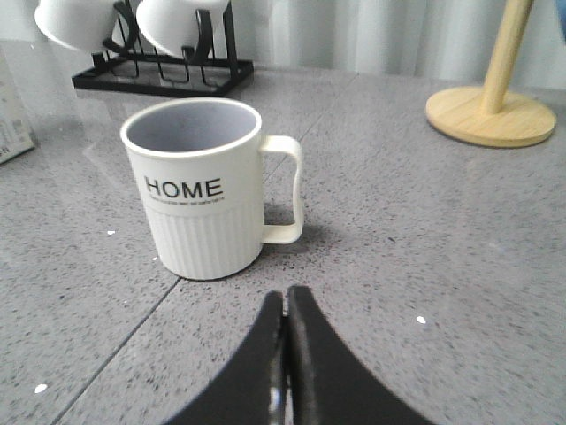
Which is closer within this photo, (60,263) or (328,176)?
(60,263)

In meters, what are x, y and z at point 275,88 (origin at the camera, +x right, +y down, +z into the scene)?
(-0.007, -0.149, 0.575)

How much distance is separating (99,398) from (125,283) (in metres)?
0.080

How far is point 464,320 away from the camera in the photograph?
0.253 metres

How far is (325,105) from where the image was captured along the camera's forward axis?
526mm

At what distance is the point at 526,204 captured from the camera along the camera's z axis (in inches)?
13.61

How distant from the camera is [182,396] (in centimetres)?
22.0

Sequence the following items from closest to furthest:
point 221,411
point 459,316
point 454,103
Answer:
point 221,411, point 459,316, point 454,103

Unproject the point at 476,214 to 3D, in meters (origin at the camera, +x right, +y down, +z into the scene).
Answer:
(0.150, 0.010, 0.337)

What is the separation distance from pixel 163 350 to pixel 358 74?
484 mm

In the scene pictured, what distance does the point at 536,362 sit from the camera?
0.229m

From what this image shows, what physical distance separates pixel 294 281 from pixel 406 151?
206 mm

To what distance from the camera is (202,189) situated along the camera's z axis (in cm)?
24.0

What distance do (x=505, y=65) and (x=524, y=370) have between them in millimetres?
312

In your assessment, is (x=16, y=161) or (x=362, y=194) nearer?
(x=362, y=194)

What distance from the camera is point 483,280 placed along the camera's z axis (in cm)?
27.9

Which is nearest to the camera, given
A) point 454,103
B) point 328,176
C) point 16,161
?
point 328,176

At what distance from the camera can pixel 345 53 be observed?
0.667 m

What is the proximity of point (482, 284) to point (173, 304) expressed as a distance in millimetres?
194

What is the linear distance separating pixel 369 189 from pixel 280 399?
31.7 centimetres

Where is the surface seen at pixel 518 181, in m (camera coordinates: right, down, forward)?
(0.202, -0.017, 0.373)

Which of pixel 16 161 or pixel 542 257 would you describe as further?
pixel 16 161

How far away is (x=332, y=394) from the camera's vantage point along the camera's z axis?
0.223 feet
